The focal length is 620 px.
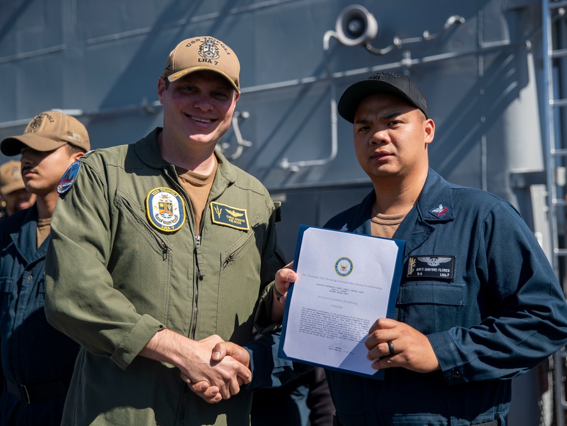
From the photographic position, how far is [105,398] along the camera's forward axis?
2.16m

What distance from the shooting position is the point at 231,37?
6.06 meters

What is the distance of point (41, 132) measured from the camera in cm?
325

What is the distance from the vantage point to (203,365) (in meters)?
2.12

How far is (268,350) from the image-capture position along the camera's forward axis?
2.36 m

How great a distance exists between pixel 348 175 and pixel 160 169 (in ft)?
10.2

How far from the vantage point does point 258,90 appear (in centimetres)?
579

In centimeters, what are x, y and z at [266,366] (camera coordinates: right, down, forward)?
(-6, 58, 233)

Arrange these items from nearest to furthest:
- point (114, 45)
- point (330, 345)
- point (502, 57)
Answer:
point (330, 345) < point (502, 57) < point (114, 45)

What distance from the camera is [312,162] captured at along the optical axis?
5.40 m

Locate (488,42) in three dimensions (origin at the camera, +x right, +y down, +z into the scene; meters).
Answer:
(1.61, -1.34, 4.85)

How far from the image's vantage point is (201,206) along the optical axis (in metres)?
2.42

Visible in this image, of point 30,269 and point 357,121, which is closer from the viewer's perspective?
point 357,121

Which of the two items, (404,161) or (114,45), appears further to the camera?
(114,45)

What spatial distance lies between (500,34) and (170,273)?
3684 millimetres

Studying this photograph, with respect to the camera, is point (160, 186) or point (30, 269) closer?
point (160, 186)

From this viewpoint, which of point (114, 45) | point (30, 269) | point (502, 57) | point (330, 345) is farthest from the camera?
point (114, 45)

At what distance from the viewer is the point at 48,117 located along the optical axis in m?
3.32

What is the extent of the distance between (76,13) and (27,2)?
2.94 feet

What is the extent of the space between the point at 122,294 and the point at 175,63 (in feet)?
2.94

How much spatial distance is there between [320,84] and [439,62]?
107cm

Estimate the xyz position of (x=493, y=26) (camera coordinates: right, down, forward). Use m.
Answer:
(1.65, -1.46, 4.84)

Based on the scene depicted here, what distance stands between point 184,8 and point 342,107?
4.47m
